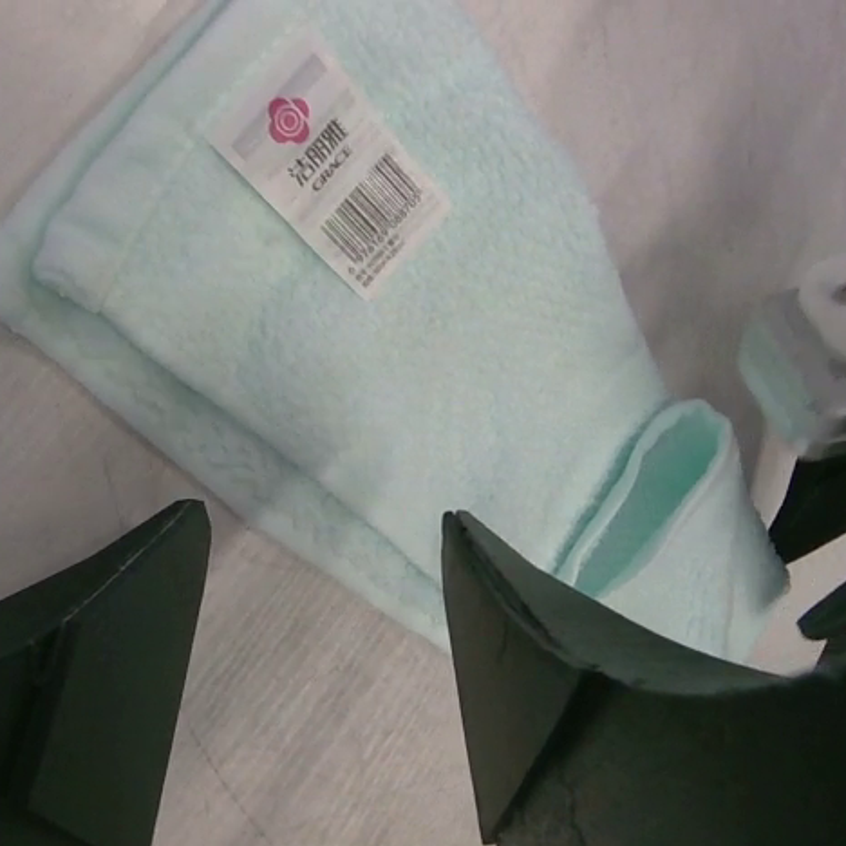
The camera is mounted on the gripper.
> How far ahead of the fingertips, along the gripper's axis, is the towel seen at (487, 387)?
Along the tool axis, the towel seen at (487, 387) sits beyond the tool tip by 6.8 cm.
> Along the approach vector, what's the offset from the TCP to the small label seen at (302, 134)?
Along where the gripper points, the separation between its tips and the small label seen at (302, 134) is 7.8 cm.
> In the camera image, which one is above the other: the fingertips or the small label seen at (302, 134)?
In the camera image, the small label seen at (302, 134) is above the fingertips.
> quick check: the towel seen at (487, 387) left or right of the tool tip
With the gripper as reference, the towel seen at (487, 387) sits to the right.
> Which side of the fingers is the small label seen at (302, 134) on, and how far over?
Lining my fingers up with the small label seen at (302, 134) takes a sideways move of 0.6 cm to the left.
